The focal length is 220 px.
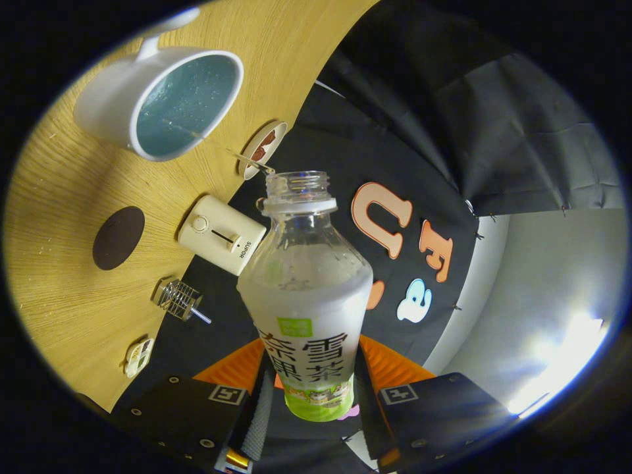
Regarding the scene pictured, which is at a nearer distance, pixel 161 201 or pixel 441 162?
pixel 161 201

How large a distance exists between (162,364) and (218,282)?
1.451 ft

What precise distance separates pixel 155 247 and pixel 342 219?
621 mm

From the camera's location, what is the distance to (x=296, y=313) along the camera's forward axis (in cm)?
7.3

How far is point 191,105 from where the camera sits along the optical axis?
0.303 feet

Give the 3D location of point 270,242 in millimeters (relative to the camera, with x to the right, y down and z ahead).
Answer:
(-19, 3, 89)

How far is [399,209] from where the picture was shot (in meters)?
0.915

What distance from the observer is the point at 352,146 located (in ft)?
2.790

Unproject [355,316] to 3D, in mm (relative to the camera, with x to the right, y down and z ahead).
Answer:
(17, 39, 84)

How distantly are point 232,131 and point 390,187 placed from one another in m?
0.761

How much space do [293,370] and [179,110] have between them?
187 mm

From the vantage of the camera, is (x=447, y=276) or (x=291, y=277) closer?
(x=291, y=277)

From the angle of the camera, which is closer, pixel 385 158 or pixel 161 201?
pixel 161 201

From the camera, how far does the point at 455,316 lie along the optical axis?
115.8 centimetres

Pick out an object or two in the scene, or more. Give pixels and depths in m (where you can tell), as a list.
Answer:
- white cup (162, 102)
- cream appliance (222, 234): 0.366 m
- dark round coaster (118, 237)
- wooden table (73, 309)

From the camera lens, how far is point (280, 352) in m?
0.088

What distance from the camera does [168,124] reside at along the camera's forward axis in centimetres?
9.1

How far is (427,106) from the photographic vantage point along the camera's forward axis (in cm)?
71.5
